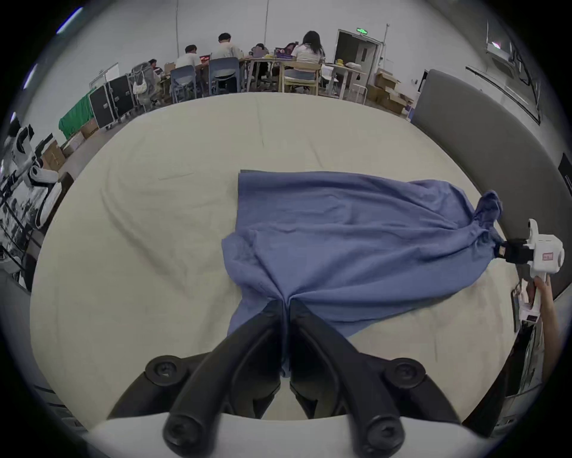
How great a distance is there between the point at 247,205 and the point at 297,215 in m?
0.08

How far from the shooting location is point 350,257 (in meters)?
0.18

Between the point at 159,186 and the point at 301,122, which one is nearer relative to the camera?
the point at 159,186

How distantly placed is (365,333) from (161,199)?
15.52 inches

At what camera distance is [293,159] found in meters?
0.35

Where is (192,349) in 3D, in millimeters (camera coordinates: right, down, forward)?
(-111, 141, 146)

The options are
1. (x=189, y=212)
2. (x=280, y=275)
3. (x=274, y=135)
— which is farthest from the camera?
(x=274, y=135)

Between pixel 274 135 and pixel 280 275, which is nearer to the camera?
pixel 280 275

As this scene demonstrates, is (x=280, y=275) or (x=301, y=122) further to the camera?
(x=301, y=122)

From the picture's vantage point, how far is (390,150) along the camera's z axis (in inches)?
17.96

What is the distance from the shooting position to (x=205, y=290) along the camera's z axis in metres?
0.19

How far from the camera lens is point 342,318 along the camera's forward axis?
15.6 cm

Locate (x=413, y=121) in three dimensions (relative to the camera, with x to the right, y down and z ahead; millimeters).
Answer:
(944, -806, 857)

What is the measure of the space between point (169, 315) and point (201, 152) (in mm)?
359

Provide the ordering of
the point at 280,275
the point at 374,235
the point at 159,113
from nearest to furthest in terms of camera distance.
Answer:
the point at 280,275, the point at 374,235, the point at 159,113

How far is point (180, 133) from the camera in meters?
0.43

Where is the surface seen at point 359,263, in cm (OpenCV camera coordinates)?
(8.5, 3.9, 18.3)

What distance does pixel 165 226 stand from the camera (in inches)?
9.23

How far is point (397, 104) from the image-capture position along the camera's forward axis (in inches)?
127.74

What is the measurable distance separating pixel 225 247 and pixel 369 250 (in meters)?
0.19

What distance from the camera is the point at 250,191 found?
0.27 meters

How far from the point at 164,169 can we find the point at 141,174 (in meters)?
0.08

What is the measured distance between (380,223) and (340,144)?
1.006 feet
